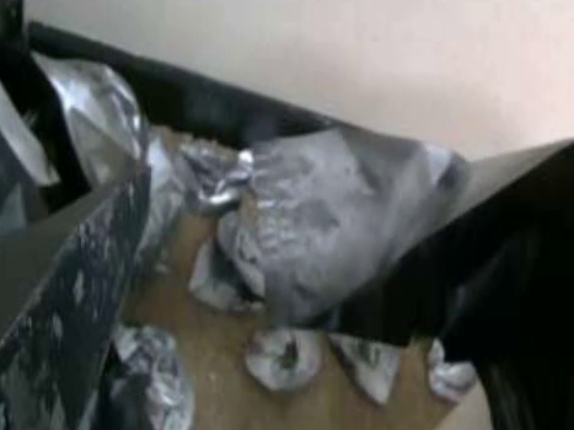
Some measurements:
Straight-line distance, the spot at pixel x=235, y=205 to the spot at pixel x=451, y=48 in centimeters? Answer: The distance is about 19.7 cm.
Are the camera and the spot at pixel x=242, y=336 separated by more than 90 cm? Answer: no
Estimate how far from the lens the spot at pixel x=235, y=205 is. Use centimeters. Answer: Depth: 49.8 cm.
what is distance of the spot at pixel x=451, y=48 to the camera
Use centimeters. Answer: Close to 45.7 cm.
